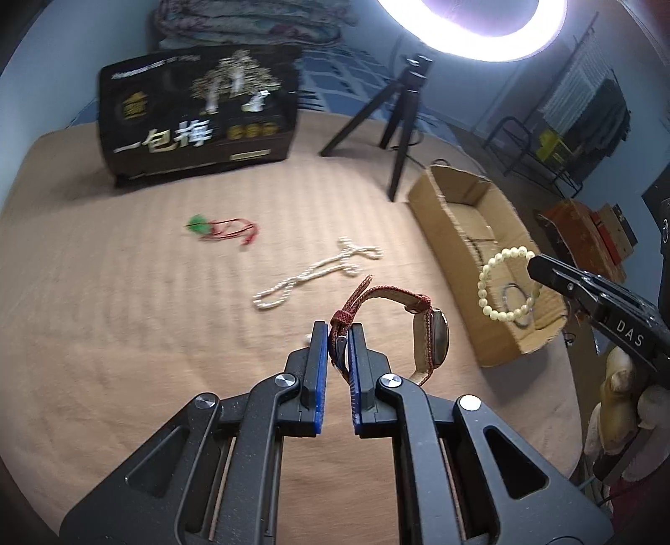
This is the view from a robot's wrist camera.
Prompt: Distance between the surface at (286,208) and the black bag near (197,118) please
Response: 5.8 inches

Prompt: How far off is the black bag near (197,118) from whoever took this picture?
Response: Depth: 8.4 inches.

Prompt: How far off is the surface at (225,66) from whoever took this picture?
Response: The depth is 7.4 inches.

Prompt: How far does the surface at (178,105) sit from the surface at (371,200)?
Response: The distance is about 10.4 inches.

